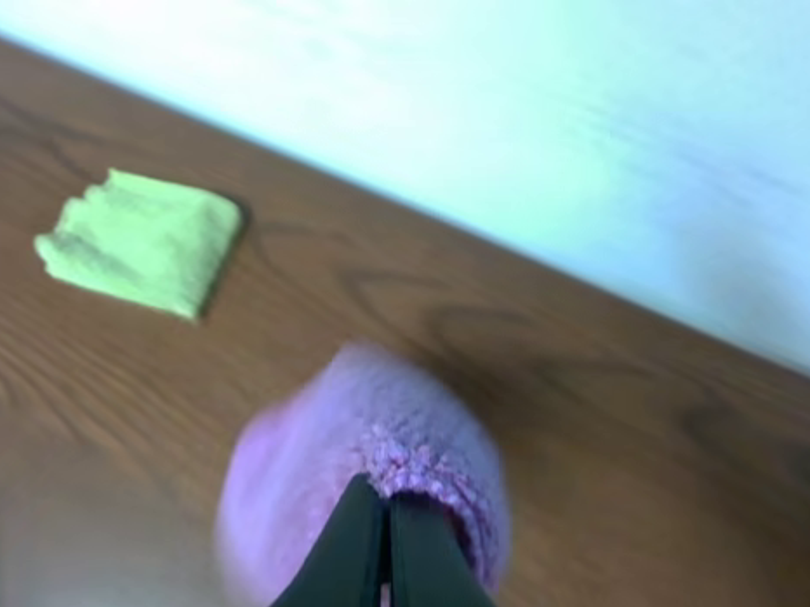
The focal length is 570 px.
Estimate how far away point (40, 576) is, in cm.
42.4
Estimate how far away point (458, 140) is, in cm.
51.9
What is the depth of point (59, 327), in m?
0.521
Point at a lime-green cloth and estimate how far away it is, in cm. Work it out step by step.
Position in the image: (138, 242)
Endpoints: (64, 216), (220, 261)
Size in pixels = sqrt((220 - 64)^2 + (261 - 216)^2) = 162 px
Real size: about 15.8 cm
Distance from the camera = focal length * real size / size in pixels = 570 * 15.8 / 162 = 55.6 cm
